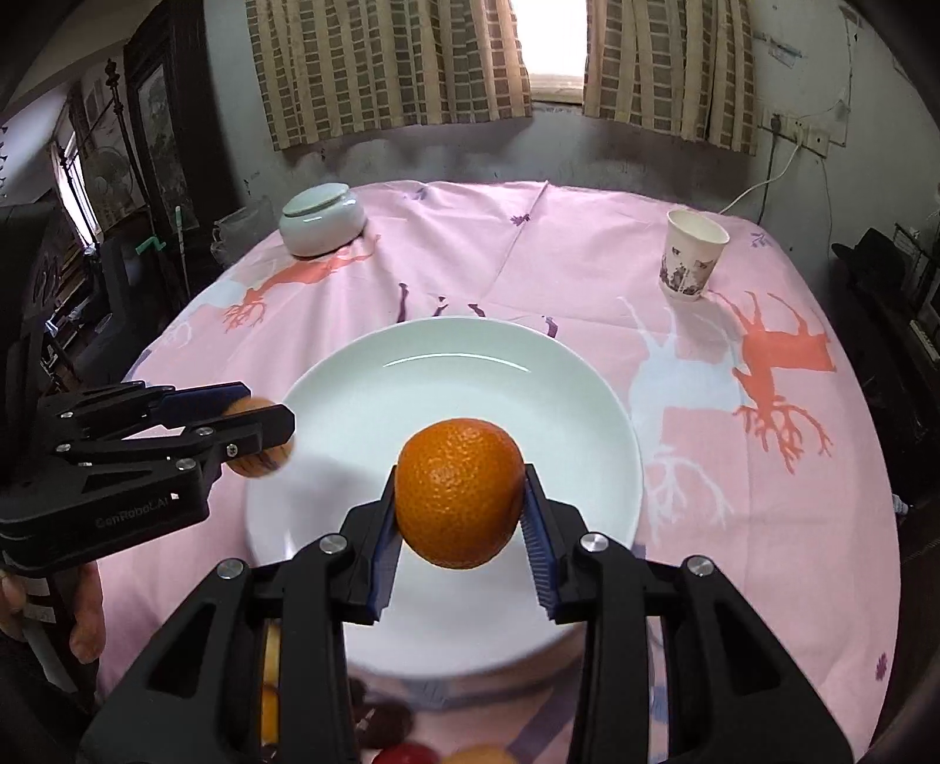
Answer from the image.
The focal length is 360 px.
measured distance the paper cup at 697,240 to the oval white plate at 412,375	296 mm
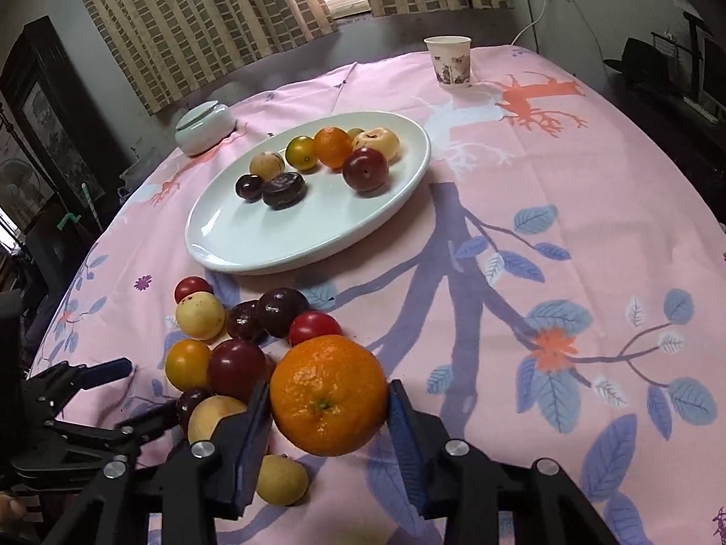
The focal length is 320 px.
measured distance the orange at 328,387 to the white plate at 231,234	248 mm
